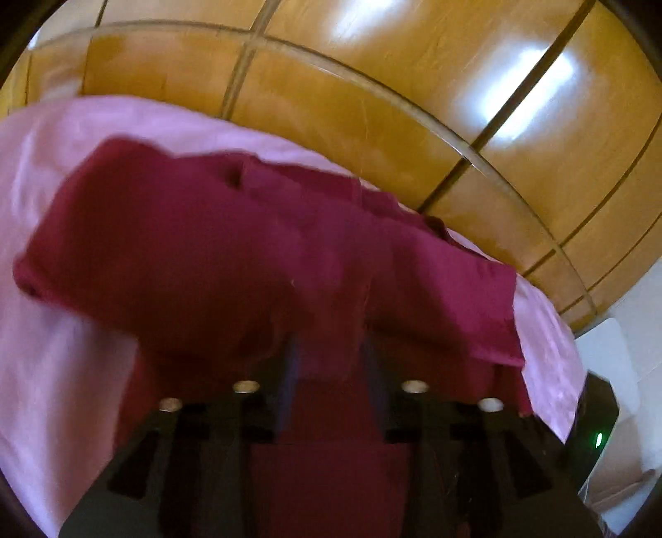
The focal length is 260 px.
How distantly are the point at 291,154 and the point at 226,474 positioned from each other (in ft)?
1.083

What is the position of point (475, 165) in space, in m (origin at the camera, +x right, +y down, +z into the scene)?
(0.249, -0.198, 0.367)

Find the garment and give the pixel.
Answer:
(206, 257)

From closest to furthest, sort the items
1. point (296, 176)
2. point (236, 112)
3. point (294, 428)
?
point (294, 428) < point (296, 176) < point (236, 112)

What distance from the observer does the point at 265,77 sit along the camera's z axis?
28.2cm

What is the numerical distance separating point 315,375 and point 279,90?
0.379 metres

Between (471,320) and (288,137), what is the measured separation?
37.1 centimetres

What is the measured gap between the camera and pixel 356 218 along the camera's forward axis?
22.2cm

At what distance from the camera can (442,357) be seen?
0.211m

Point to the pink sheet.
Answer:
(62,372)

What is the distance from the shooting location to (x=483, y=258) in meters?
0.295

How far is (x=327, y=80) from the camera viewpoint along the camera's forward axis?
0.289 m

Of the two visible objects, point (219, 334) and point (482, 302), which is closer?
point (219, 334)

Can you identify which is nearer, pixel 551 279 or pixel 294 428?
pixel 294 428

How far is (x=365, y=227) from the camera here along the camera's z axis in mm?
222

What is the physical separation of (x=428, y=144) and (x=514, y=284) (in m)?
0.256

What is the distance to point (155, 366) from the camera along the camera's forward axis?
0.106 meters

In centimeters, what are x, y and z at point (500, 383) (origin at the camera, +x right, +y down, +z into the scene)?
(18.9, 12.0, 22.6)

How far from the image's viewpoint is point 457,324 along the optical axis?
226 mm
